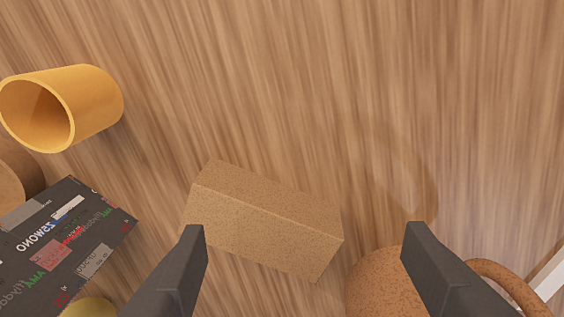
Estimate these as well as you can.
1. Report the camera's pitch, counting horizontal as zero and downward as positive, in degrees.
65
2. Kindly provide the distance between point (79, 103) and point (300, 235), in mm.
132
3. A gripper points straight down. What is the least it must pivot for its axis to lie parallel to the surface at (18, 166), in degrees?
3
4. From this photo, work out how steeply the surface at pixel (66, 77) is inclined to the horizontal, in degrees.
90
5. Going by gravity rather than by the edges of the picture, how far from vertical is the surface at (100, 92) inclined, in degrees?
0
